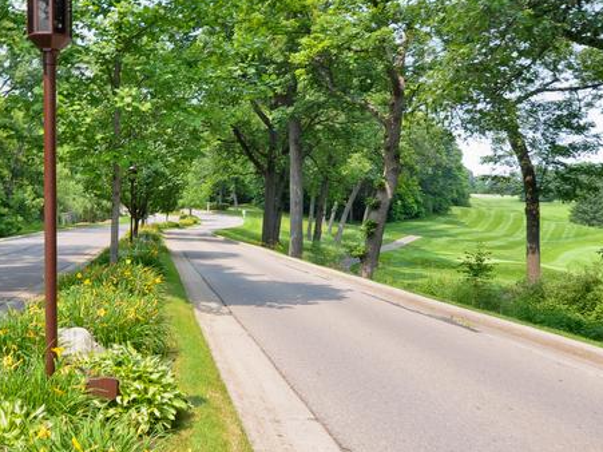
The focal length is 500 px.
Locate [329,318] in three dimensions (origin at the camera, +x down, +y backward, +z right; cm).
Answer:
(170, -942, 39)

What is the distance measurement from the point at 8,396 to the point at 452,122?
592 inches

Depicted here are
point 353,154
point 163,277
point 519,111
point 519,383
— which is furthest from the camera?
point 353,154

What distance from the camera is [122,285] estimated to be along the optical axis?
25.6 feet

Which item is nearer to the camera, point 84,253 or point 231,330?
point 231,330

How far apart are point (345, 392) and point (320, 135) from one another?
1974 centimetres

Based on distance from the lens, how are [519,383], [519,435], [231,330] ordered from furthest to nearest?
1. [231,330]
2. [519,383]
3. [519,435]

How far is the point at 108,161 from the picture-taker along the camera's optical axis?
363 inches

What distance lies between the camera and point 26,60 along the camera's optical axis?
31.9 ft

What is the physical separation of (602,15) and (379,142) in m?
16.8

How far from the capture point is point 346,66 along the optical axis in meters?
17.3

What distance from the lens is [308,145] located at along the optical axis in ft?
82.3

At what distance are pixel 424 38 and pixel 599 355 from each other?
1078 cm

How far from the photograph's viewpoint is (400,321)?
976cm

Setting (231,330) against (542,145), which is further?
(542,145)

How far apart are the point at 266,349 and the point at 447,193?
265ft

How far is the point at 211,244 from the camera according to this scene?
2625 cm

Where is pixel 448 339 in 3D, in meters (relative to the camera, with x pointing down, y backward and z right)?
(1.83, -8.65, 2.25)

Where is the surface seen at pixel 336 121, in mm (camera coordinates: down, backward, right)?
(-4696, -22950, 1248)

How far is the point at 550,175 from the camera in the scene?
666 inches

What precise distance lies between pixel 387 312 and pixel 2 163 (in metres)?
28.1

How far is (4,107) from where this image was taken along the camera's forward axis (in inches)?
365

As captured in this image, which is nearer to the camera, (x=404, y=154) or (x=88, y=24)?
(x=88, y=24)
